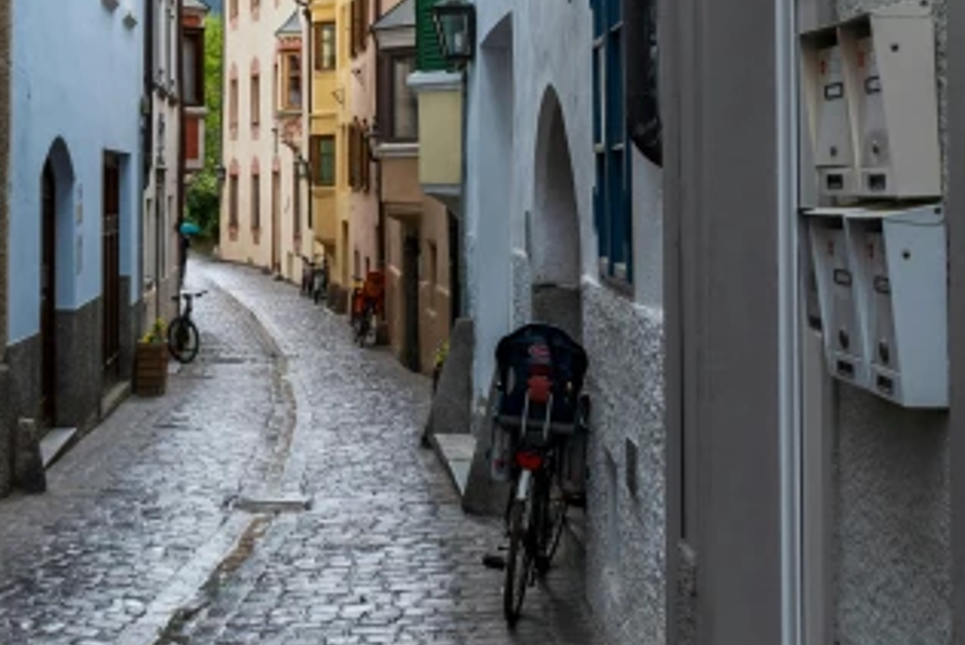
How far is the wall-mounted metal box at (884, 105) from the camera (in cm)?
307.0
